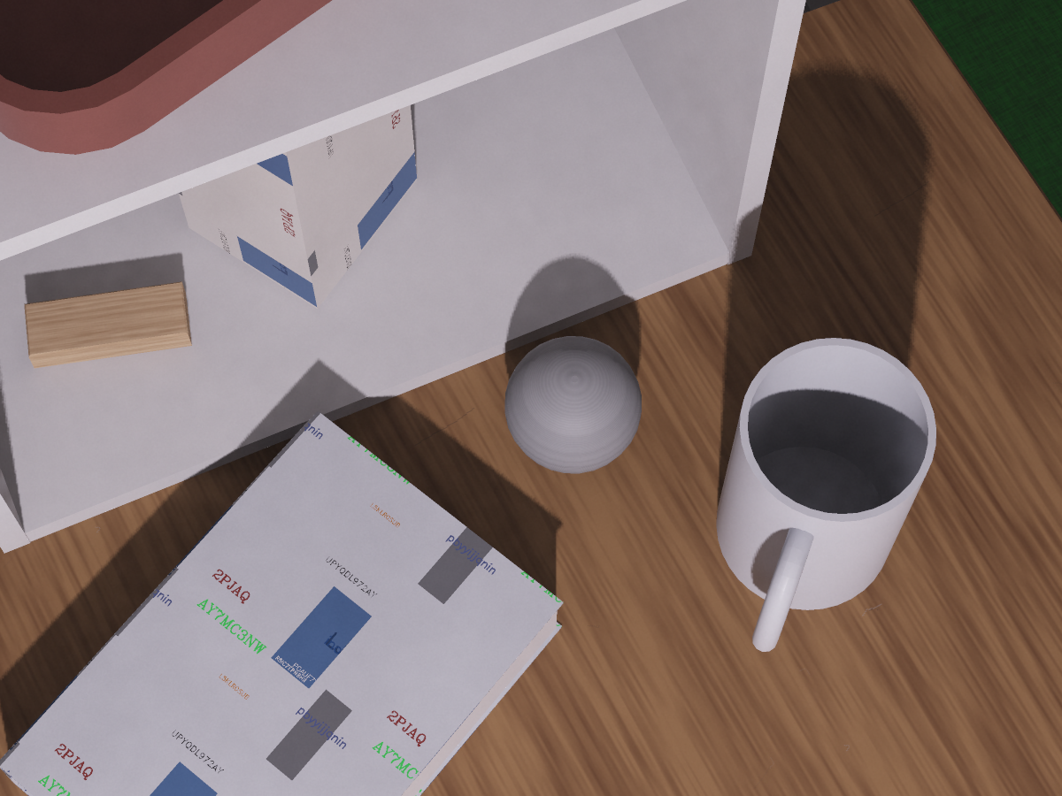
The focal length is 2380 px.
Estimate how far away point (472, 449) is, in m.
1.005
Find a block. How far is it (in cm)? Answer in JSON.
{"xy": [107, 325], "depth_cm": 99.7}
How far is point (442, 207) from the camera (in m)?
1.033
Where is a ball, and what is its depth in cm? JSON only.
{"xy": [573, 404], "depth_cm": 95.3}
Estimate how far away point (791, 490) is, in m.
0.994
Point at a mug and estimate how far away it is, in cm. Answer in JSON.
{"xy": [827, 459], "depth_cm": 99.9}
